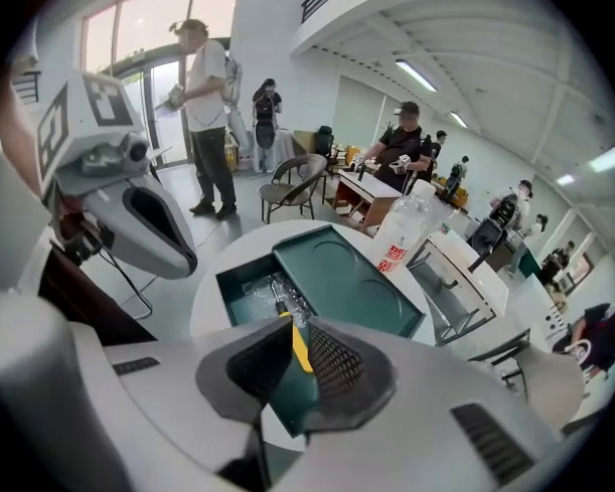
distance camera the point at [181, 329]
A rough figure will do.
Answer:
The point at [181, 329] has a depth from the camera of 73 cm.
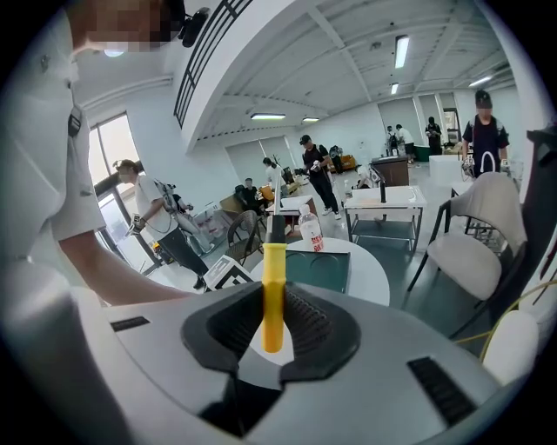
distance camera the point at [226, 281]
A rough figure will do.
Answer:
The point at [226, 281] has a depth from the camera of 20 cm.
